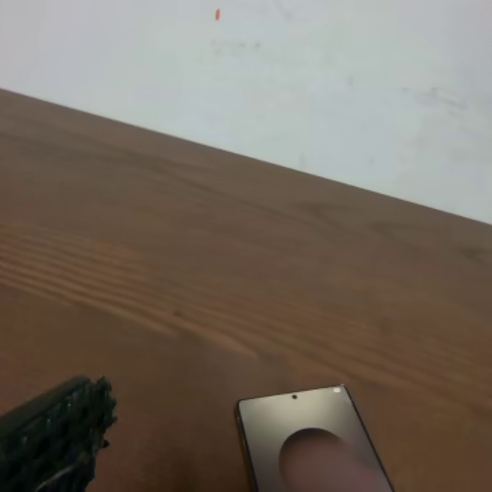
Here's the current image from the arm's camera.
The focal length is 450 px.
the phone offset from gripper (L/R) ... Left: 3 mm
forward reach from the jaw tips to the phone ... 113 mm
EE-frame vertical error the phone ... Down: 148 mm
